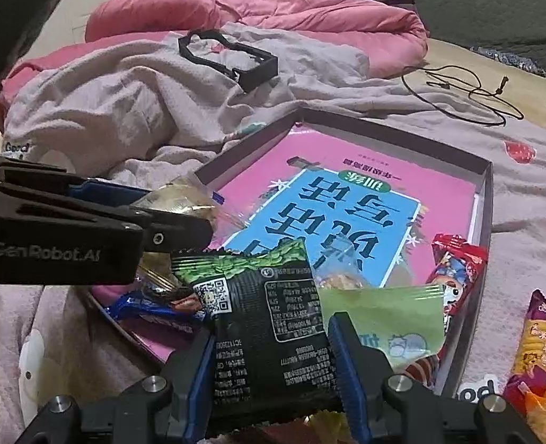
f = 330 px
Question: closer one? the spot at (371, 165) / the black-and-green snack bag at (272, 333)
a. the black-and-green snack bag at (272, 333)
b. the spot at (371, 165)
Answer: a

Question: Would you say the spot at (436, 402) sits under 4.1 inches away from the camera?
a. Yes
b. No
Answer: a

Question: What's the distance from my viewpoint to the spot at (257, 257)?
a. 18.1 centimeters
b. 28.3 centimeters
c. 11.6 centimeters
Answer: c

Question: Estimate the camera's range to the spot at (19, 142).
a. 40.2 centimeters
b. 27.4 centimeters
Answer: b

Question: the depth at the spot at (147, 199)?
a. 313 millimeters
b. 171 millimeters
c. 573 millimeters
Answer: b

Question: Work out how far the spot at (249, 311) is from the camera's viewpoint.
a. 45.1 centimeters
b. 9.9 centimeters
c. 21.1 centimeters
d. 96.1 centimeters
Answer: b

